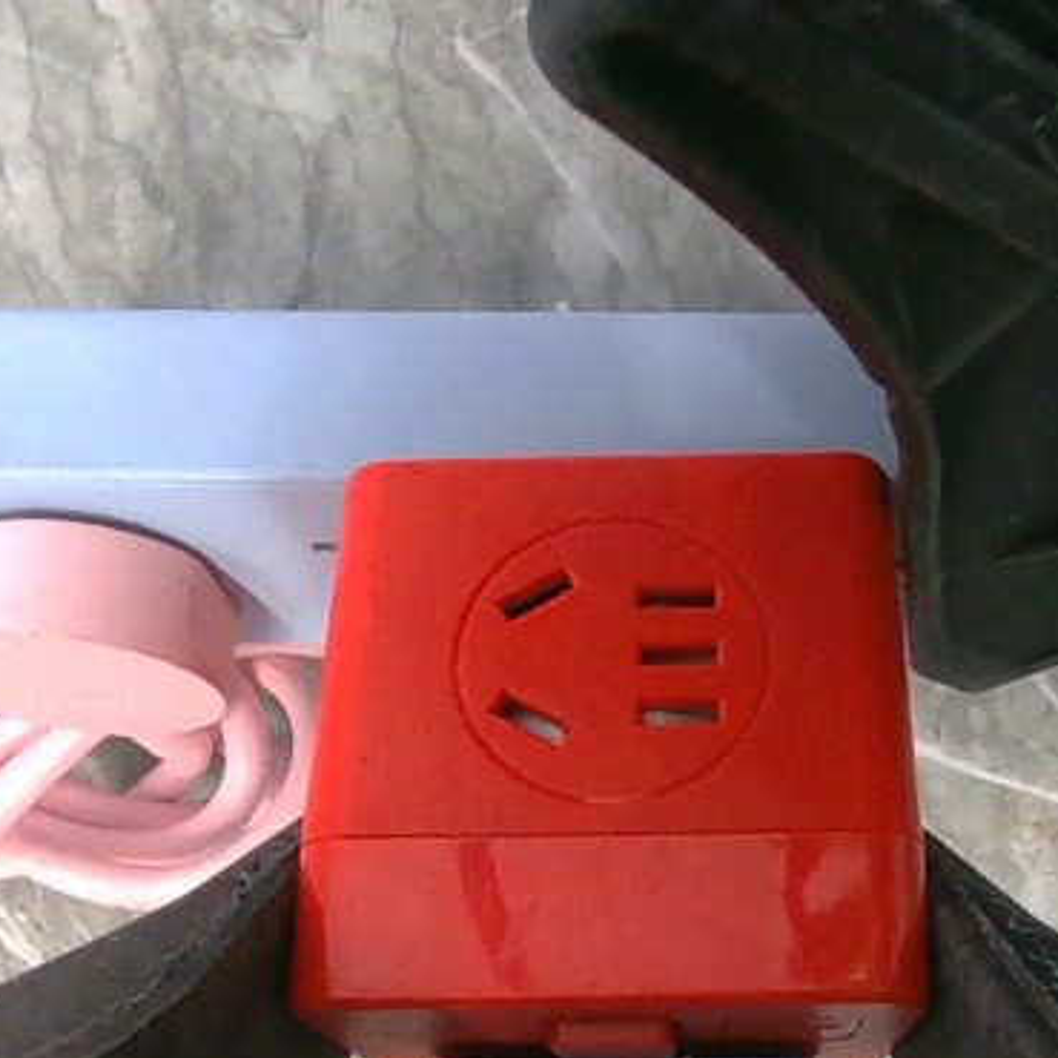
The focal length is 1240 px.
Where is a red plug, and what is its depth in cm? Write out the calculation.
Pixel: (615, 847)
Endpoints: (313, 769), (913, 769)
Size in the image = 913 - 313 = 600 px
True size ≈ 5.6 cm
Depth = focal length · true size / size in the image = 1240 · 5.6 / 600 = 11.6 cm
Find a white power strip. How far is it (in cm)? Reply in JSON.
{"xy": [167, 422], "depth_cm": 14.0}
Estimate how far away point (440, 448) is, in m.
0.139
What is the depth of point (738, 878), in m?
0.112
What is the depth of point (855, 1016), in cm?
11.1
